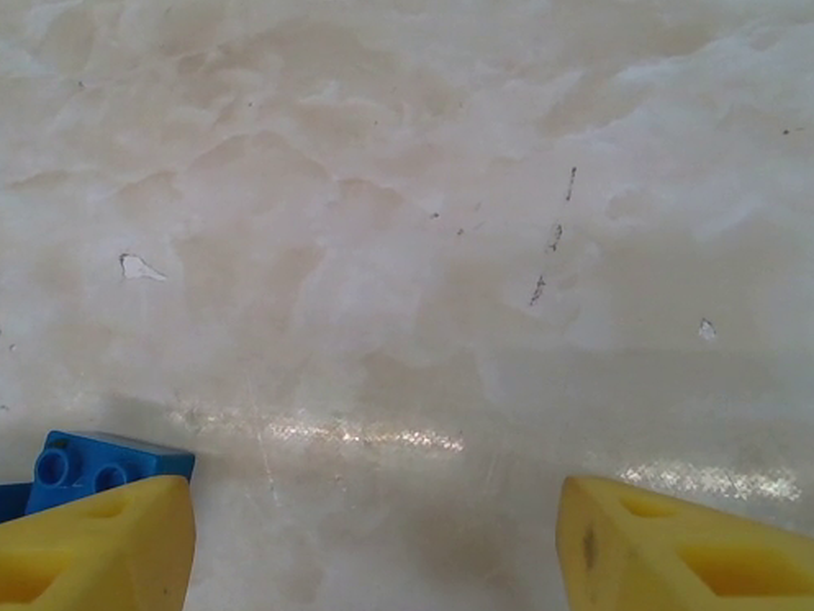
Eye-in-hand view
Input: How far forward must the end effector still travel before its fingertips draw even with the blue lego near x=79, y=464?
Output: Around 5 cm to go.
Input: From the wrist camera, does the blue lego near x=79, y=464 show up left or right of the gripper?
Output: For the blue lego near x=79, y=464, it's left.
